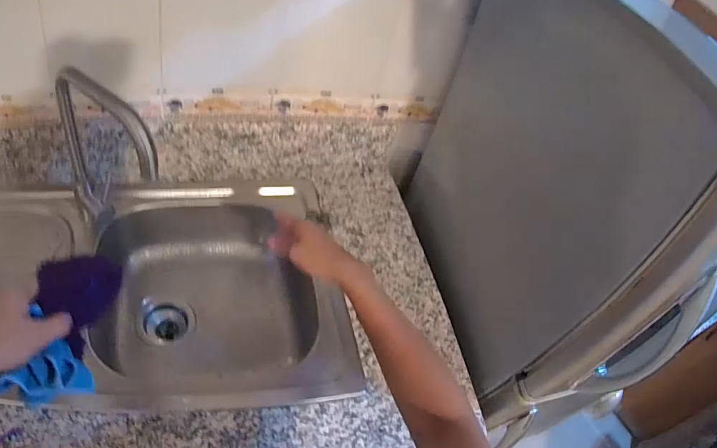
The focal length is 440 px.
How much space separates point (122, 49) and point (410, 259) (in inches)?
24.53

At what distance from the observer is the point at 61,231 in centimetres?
63.3

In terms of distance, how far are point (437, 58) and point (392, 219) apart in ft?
1.058

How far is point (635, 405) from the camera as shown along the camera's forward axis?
1.482m

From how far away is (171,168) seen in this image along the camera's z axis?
77.8cm

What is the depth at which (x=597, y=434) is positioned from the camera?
58.88 inches

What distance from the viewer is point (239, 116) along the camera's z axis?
2.541 ft

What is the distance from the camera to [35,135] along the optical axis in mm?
638

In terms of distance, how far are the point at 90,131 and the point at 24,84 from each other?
158 millimetres

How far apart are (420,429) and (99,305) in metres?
0.324

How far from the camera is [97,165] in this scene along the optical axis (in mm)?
734

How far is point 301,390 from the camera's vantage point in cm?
60.4

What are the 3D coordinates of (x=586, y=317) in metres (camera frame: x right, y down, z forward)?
(0.298, 0.122, 0.499)

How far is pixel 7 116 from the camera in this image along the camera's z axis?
59.2cm

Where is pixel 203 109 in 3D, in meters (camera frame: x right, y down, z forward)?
(-0.278, -0.208, 0.742)

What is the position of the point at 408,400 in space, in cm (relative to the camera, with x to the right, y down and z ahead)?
(5.5, 17.4, 41.0)
